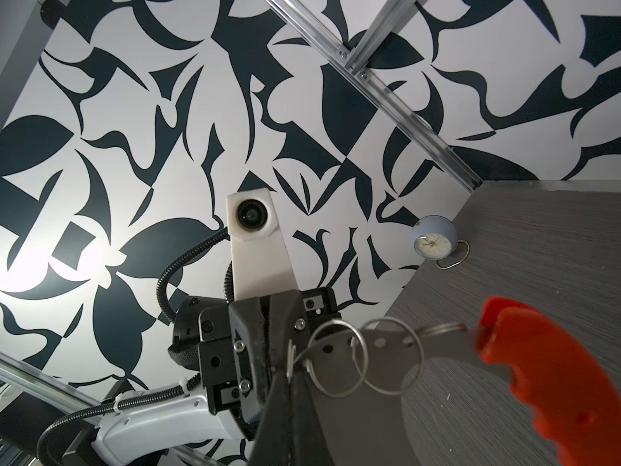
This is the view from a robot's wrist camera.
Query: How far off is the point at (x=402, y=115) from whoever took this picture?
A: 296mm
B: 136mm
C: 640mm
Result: C: 640mm
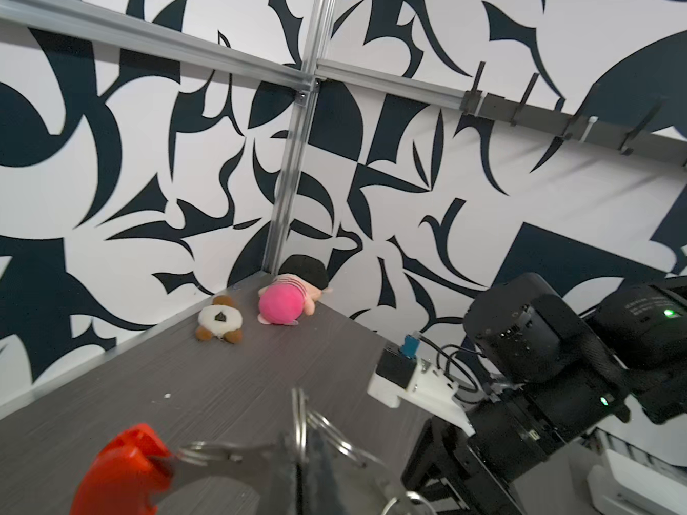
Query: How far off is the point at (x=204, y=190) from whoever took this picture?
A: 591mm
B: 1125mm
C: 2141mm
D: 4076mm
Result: A: 591mm
